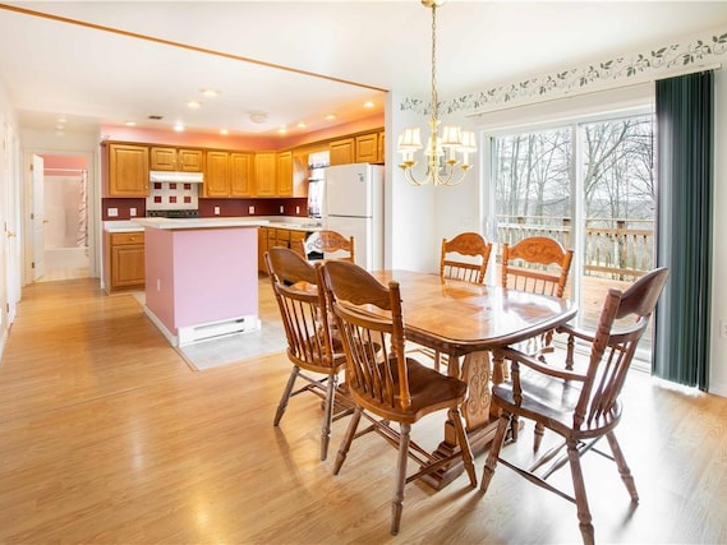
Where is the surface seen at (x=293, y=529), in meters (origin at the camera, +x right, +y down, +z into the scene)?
(-0.27, 0.97, 1.74)

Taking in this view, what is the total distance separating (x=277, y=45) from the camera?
130 inches

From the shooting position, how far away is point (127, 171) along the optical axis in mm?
6509

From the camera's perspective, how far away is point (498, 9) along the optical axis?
107 inches

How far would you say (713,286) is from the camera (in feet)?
9.86

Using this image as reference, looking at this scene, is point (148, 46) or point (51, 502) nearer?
point (51, 502)

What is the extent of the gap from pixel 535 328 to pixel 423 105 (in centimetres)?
342

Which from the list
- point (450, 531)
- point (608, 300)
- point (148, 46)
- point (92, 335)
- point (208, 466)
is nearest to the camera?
point (608, 300)

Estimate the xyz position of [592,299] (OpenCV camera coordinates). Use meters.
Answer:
(2.02, 0.24, 4.07)

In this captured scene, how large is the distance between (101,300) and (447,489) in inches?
207

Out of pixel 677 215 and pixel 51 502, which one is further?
pixel 677 215

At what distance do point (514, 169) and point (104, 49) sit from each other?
360 cm

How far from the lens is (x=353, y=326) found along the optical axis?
1.83 meters

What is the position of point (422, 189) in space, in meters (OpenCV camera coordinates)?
(0.62, -0.88, 4.85)

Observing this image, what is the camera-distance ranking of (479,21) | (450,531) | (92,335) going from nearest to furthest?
(450,531) → (479,21) → (92,335)

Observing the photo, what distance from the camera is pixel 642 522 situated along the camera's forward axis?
1.79 m

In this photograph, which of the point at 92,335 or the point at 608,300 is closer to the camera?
the point at 608,300

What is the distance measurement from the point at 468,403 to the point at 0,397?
9.33 feet

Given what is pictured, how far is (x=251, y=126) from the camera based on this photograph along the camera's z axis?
681 cm

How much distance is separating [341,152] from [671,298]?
400cm

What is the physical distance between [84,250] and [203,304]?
21.4ft

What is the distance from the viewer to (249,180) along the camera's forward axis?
769 cm

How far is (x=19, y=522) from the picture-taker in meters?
1.75
